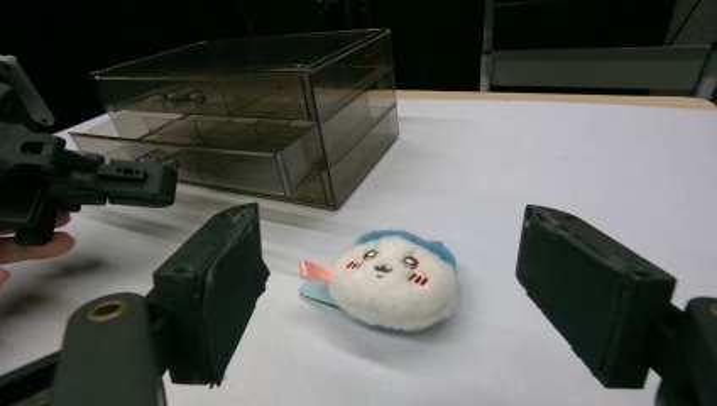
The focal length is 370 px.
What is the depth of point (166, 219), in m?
0.301
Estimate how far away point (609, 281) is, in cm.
6.7
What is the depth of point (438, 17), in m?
1.576
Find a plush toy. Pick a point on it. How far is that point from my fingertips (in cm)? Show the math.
Where the fingertips would meet: at (386, 230), depth ≈ 11.2 cm
Plush toy: at (393, 279), depth ≈ 16.8 cm
Ahead = object depth - fingertip depth = 16.8 - 11.2 = 5.6 cm
Right of the fingertips ≈ 0.7 cm
Down from the fingertips ≈ 2.7 cm
Distance = sqrt(ahead^2 + right^2 + down^2) = sqrt(5.6^2 + 0.7^2 + 2.7^2) = 6.3 cm
